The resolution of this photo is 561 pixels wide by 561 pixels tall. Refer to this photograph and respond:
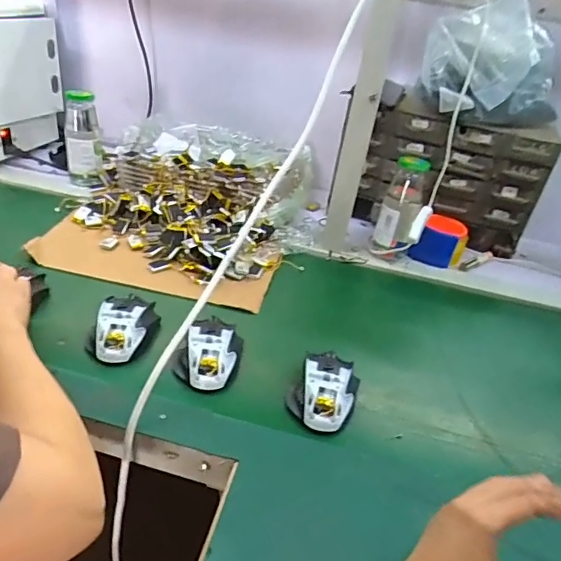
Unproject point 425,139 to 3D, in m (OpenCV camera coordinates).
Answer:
(0.255, -0.247, 0.916)

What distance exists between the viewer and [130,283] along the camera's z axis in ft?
2.392

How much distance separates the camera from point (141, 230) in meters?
0.832

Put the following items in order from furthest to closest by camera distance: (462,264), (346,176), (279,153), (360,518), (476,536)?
(279,153), (462,264), (346,176), (360,518), (476,536)

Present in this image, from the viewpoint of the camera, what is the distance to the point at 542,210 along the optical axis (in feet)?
5.146

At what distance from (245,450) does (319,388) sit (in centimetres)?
10.4

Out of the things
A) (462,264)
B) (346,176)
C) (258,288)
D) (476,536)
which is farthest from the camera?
(462,264)

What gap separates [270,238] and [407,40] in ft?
1.702

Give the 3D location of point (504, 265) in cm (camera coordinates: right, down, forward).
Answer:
(41.0, -2.7, 94.7)

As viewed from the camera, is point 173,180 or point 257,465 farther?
point 173,180

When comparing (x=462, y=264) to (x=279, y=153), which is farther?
(x=279, y=153)

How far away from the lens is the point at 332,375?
1.857ft

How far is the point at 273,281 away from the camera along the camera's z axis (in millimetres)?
778

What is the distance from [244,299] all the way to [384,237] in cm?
28.8

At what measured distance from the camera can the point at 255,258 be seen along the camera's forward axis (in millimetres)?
817

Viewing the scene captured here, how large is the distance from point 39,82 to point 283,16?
1.677 feet

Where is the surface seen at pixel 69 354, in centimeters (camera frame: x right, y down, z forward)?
(-24.8, 8.7, 58.2)

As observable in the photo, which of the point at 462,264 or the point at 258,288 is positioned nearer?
the point at 258,288

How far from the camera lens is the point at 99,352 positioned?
22.78 inches

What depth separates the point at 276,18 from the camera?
107.1 centimetres

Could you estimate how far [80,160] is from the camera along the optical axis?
3.115 feet

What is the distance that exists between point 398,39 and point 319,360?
2.548 ft

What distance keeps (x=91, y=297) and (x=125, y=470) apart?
274 mm
